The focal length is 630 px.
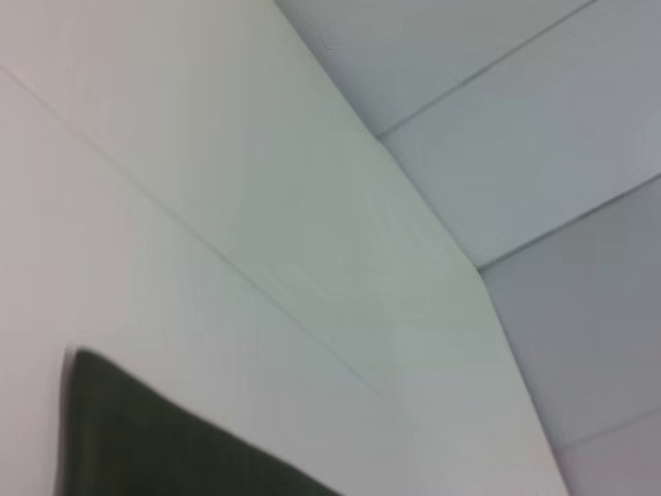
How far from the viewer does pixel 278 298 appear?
42.6 centimetres

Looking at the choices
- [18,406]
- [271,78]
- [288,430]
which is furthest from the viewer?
[271,78]

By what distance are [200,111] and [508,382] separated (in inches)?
27.03

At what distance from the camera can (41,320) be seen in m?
0.241

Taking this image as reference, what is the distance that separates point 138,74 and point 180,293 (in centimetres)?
16.8

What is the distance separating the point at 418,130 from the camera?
3.390ft

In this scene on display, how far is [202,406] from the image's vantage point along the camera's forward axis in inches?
11.70

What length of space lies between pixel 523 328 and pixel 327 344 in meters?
0.770

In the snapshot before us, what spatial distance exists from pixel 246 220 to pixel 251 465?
191 mm

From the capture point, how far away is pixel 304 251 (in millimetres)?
509

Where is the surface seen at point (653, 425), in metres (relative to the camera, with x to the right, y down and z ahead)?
(0.481, 0.253, 0.927)

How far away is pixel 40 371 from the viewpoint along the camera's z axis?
0.229 meters

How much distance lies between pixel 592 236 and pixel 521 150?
0.225 meters

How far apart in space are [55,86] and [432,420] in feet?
1.359

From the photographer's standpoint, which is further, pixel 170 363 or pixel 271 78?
pixel 271 78

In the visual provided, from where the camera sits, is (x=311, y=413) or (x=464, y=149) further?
(x=464, y=149)

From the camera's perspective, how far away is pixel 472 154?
1.072 meters

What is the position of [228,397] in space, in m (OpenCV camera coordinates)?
(-0.048, 0.073, 0.319)

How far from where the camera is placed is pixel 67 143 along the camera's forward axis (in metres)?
0.311

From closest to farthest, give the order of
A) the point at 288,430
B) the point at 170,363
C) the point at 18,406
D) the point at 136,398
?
the point at 18,406
the point at 136,398
the point at 170,363
the point at 288,430

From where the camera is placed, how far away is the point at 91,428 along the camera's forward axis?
0.233 m

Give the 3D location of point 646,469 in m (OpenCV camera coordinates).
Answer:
(0.457, 0.309, 0.900)

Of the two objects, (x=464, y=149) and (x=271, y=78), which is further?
(x=464, y=149)
